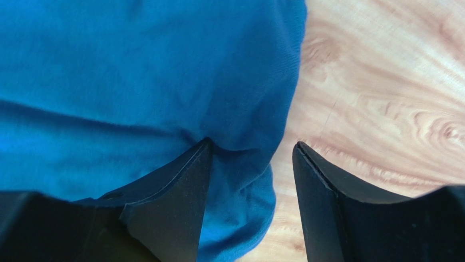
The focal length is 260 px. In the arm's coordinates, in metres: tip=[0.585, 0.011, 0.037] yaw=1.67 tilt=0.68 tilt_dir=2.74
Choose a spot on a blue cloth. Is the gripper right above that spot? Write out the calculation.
Blue cloth: at (150, 58)
Spot straight below the gripper: (245, 140)
Offset right in the image ≈ -0.048 m
Offset up in the image ≈ 0.051 m
Image right, in the arm's axes = (cos(yaw), sin(yaw)) = (cos(1.67), sin(1.67)) = (-0.099, 0.995)
Image up, in the arm's axes = (-sin(yaw), cos(yaw)) = (-0.995, -0.099)
Move = offset right * image right + offset up * image up = -0.048 * (-0.099, 0.995) + 0.051 * (-0.995, -0.099) = (-0.046, -0.053) m
New position = tip + move = (0.585, 0.011) + (-0.046, -0.053) = (0.539, -0.042) m
Distance to move = sqrt((-0.046)^2 + (-0.053)^2) = 0.070 m
Lined up (within 0.02 m)? 0.070 >= 0.02, so no
